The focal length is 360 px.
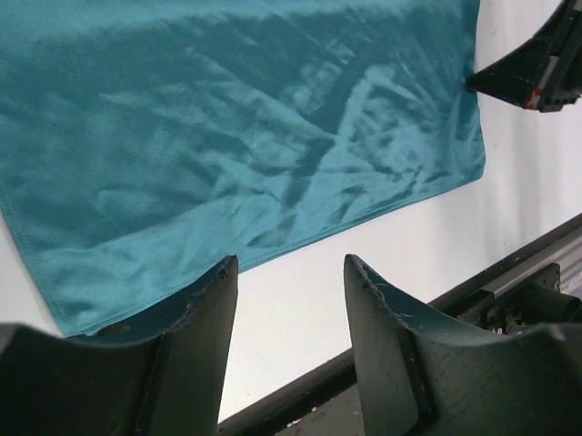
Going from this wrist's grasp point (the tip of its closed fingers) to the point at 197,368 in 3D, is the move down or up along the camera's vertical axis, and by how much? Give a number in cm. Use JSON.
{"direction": "down", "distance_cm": 2.0}

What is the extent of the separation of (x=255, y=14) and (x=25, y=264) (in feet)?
0.810

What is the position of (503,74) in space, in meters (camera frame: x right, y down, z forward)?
(0.230, -0.158, 0.375)

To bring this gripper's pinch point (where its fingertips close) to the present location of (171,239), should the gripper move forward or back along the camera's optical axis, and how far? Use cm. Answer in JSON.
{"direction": "forward", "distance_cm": 11.8}

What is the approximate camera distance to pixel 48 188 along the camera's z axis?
0.226 meters

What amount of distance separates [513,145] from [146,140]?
47.7 cm

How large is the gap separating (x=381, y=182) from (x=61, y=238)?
0.284 m

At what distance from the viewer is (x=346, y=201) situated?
1.130 ft

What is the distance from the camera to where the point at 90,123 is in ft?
0.766

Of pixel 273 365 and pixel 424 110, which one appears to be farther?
pixel 424 110

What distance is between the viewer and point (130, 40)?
0.239m

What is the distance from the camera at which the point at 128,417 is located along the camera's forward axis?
0.191 feet

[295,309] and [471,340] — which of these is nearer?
[471,340]

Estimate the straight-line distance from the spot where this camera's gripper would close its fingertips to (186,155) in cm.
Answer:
15.6

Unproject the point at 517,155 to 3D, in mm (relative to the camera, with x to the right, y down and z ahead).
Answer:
(322, -92, 492)

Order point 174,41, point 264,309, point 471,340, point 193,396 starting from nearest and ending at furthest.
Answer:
point 471,340
point 193,396
point 174,41
point 264,309

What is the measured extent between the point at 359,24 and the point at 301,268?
0.776 ft

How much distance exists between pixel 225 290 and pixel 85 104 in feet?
0.618

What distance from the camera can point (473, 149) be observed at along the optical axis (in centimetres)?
43.5

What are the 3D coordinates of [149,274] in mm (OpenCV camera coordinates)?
(-106, 41, 263)

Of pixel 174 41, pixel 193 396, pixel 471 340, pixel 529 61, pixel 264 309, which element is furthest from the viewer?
pixel 529 61

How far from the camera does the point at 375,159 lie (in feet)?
1.168

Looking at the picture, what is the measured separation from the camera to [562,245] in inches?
23.16

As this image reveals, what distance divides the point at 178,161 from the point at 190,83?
0.059 m

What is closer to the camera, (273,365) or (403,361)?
(403,361)

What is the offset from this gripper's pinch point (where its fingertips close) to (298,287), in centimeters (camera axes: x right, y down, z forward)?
(0.9, 4.6, 18.1)

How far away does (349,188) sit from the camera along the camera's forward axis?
0.345 meters
